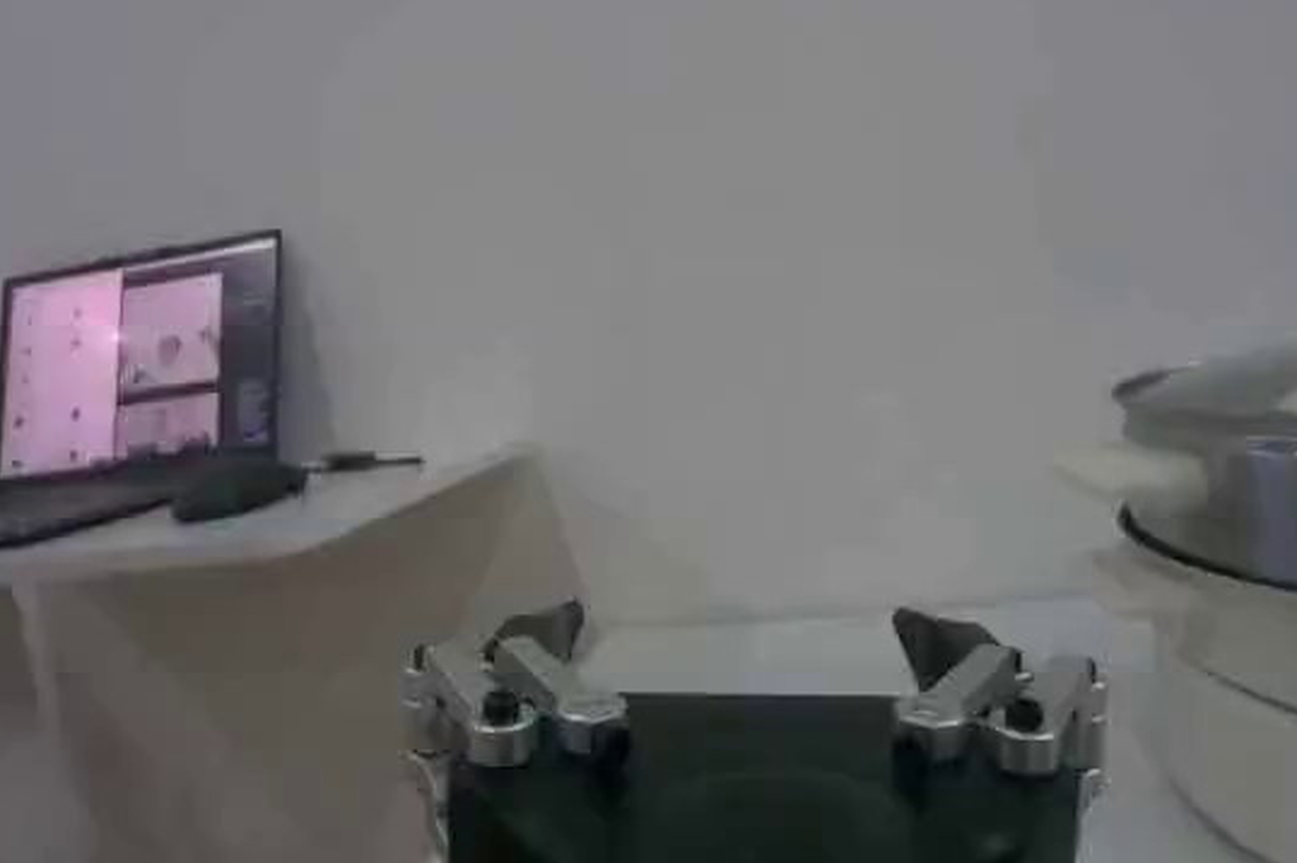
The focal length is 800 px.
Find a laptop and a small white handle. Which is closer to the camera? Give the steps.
Laptop: at (136, 384), depth ≈ 85.1 cm
Small white handle: at (1127, 473), depth ≈ 37.3 cm
Depths: 37.3 < 85.1
Answer: small white handle
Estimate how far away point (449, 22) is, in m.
0.793
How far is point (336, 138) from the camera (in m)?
0.831
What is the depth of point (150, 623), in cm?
92.1
